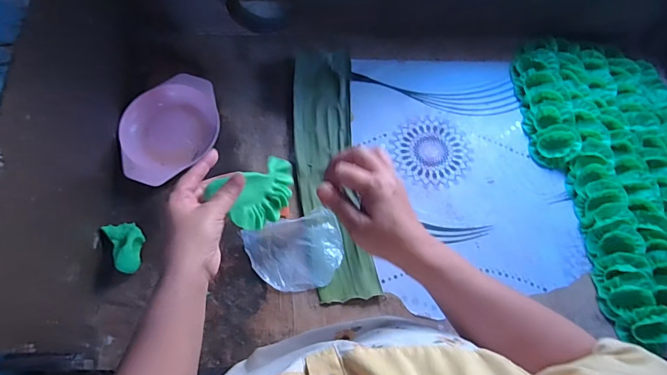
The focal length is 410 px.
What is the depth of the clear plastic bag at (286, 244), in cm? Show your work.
Edge pixels: (251, 266), (342, 239)
Actual span ≈ 13.7 cm
Span in the image = sqrt((342 - 251)^2 + (266 - 239)^2) = 95 px
Distance = focal length * actual span / span in the image = 410 * 13.7 / 95 = 59.1 cm
